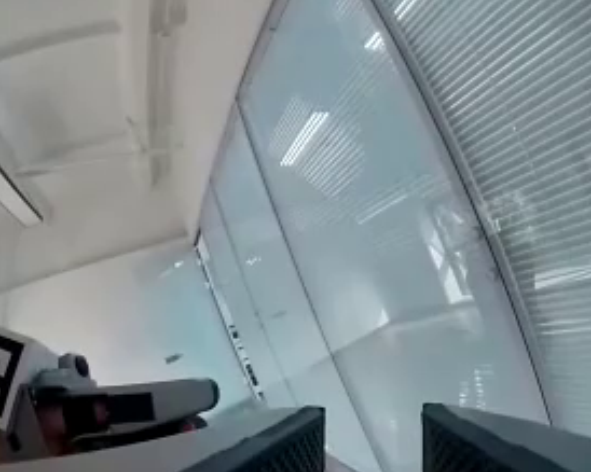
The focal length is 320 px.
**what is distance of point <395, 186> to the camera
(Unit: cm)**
About 92.8 cm.

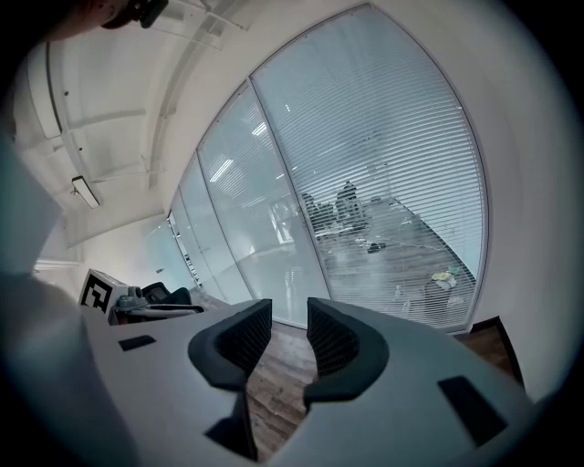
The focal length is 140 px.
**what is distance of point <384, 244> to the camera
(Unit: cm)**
About 71.5 cm.

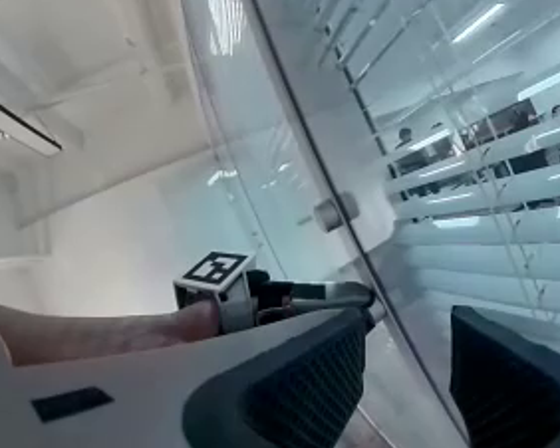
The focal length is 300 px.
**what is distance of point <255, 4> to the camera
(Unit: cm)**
About 28.8 cm.

